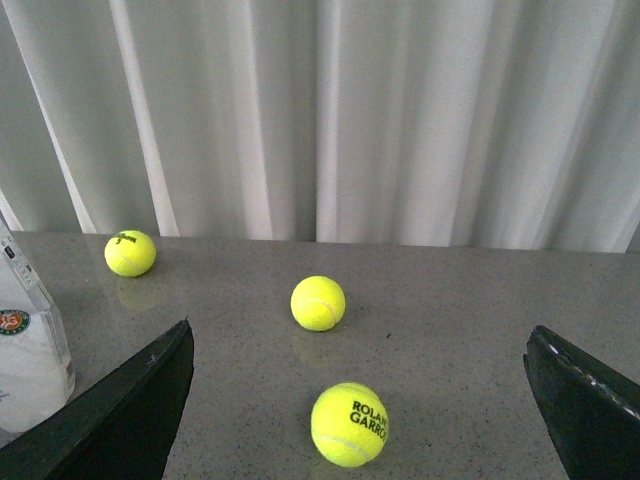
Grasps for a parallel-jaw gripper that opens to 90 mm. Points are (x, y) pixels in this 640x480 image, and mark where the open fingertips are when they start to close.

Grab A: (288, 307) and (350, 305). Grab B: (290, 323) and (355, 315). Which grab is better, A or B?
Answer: A

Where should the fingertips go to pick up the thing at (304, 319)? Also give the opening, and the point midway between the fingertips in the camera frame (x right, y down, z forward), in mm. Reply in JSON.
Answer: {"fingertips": [[282, 306], [355, 305]], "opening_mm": 90, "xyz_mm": [-2, 76, 494]}

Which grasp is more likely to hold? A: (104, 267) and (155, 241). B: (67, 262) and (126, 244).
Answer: A

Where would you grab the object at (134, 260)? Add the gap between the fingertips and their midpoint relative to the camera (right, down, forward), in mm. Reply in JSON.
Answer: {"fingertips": [[102, 264], [159, 246]], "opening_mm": 83, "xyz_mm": [-278, 15, 586]}

